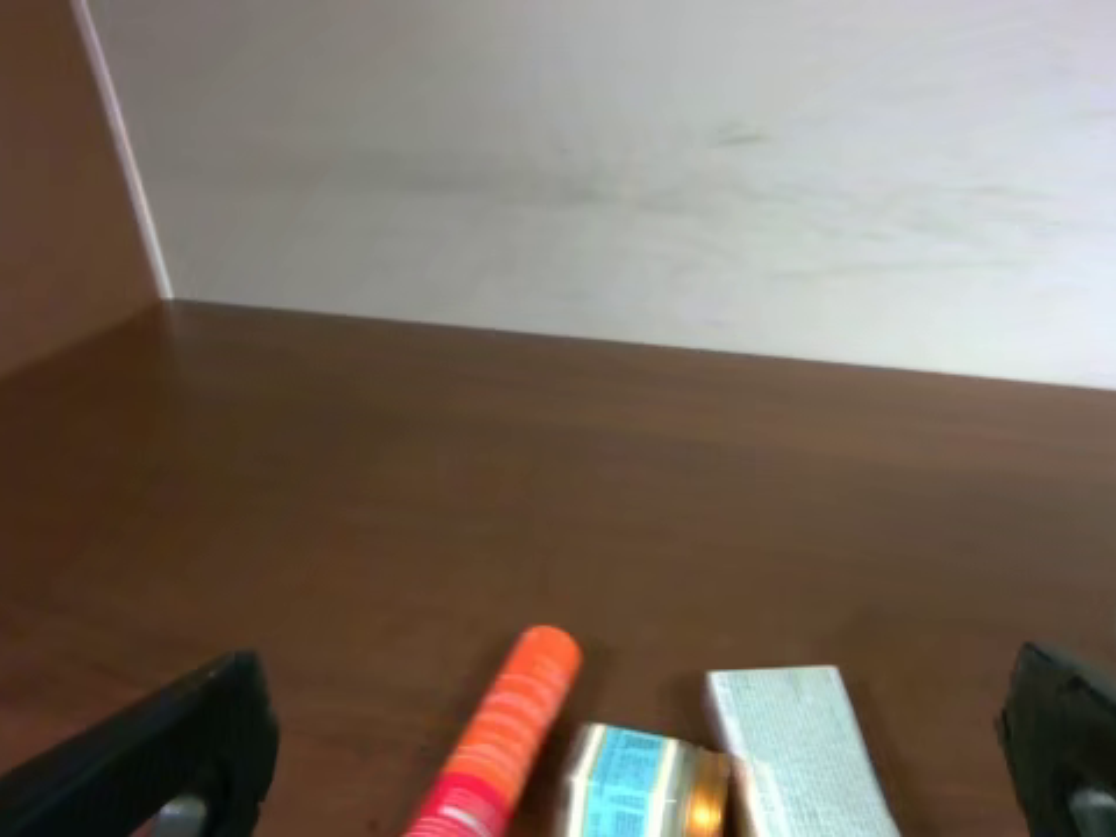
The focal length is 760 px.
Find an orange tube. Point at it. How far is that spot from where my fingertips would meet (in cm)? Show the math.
Where the fingertips would meet: at (640, 687), depth ≈ 9.5 cm
Orange tube: at (487, 770), depth ≈ 24.9 cm
Ahead = object depth - fingertip depth = 24.9 - 9.5 = 15.4 cm
Right of the fingertips ≈ -5.2 cm
Down from the fingertips ≈ 8.2 cm
Total distance = √(ahead² + right² + down²) = √(15.4² + (-5.2)² + 8.2²) = 18.2 cm
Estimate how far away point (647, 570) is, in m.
0.39
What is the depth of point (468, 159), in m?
0.59
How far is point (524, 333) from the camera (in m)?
0.66
